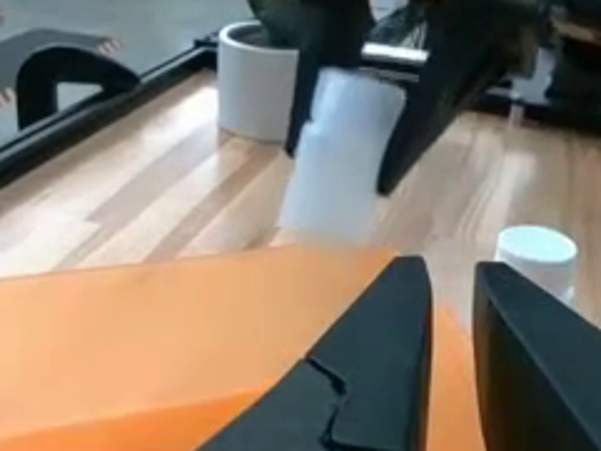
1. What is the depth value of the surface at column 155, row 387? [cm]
~34.5 cm
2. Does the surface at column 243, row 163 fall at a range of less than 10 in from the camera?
no
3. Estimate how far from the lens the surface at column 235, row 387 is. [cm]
~35.4 cm
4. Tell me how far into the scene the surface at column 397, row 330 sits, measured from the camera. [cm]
~8.3 cm
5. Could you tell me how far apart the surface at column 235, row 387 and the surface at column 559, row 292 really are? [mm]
~143 mm
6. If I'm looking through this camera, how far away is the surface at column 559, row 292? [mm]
~336 mm
